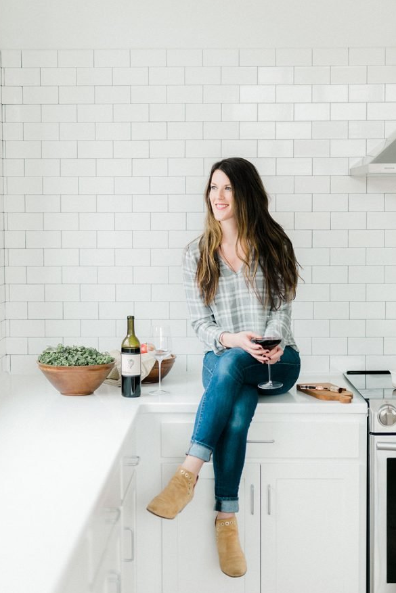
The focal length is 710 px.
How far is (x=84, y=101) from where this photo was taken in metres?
3.37

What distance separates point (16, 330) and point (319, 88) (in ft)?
6.18

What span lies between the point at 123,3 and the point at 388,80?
51.9 inches

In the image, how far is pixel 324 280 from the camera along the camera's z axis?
3.45 meters

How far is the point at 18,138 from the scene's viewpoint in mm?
3390

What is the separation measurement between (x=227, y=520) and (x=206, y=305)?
0.90 meters

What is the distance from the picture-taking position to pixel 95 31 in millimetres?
3338

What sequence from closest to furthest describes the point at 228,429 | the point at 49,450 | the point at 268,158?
the point at 49,450 < the point at 228,429 < the point at 268,158

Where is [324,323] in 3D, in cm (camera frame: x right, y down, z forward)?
(62, 13, 346)

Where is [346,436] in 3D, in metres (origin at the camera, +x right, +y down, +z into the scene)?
(0.61, 0.57, 2.89)

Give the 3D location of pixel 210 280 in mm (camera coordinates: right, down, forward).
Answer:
(53, -71, 3063)

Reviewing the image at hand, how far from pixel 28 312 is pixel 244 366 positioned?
48.7 inches

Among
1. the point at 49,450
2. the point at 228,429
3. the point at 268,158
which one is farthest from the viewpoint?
the point at 268,158

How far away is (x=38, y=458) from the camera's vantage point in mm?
2091

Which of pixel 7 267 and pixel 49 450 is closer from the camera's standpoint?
pixel 49 450

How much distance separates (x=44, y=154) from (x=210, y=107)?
84 centimetres

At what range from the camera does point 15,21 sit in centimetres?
333

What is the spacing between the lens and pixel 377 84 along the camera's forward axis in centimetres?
336

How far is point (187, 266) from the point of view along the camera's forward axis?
3.12 meters

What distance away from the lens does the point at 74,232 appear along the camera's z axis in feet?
11.3

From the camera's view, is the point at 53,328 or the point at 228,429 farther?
the point at 53,328

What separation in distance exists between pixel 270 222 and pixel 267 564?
1438mm

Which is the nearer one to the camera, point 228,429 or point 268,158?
point 228,429
